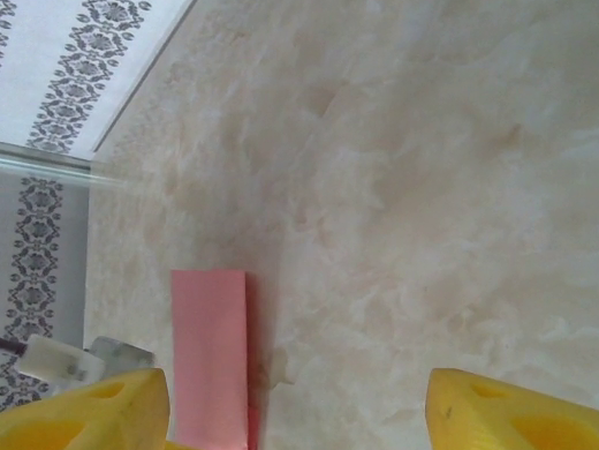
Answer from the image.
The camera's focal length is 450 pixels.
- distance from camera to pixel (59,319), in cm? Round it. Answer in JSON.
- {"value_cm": 77}
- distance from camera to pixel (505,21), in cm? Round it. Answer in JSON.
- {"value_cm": 22}
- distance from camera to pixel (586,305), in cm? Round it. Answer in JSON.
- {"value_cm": 18}
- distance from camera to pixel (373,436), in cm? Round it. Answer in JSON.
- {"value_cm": 25}
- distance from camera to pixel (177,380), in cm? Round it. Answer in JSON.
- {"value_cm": 41}
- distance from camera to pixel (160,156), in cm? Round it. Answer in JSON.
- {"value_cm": 56}
